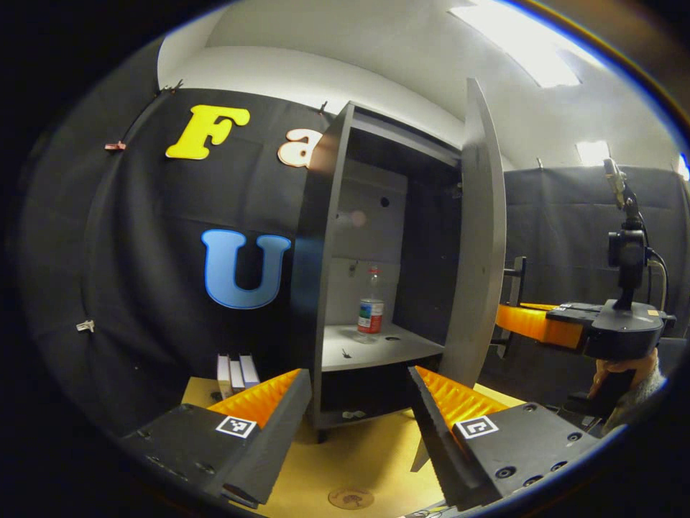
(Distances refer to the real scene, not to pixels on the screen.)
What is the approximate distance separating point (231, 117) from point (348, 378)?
1202mm

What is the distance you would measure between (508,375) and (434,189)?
133.2 cm

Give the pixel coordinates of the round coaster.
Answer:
[351,498]

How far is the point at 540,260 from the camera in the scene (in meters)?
0.94

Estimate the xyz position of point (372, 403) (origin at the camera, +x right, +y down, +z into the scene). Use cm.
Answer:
(7.2, 47.0, 53.7)

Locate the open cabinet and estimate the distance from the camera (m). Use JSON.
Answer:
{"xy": [331, 237], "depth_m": 0.377}

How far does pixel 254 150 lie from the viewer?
74.2cm

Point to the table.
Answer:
(360, 453)

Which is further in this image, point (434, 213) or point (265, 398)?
point (434, 213)

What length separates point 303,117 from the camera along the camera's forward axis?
0.83 metres

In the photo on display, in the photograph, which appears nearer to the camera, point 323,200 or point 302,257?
point 323,200

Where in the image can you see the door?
[481, 237]

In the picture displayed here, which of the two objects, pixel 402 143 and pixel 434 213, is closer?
pixel 402 143

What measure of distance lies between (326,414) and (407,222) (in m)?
0.75

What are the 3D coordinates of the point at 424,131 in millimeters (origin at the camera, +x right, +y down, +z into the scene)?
(193, -367, 471)

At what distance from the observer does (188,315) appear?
646 millimetres

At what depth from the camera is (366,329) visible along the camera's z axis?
0.59m

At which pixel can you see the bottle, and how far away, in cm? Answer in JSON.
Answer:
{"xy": [371, 311], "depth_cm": 58.6}

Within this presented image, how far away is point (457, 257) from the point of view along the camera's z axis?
1.829ft

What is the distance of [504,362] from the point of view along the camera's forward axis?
1.03 m

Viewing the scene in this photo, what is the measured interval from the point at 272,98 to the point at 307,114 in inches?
7.54

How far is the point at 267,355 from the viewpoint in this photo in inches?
30.10
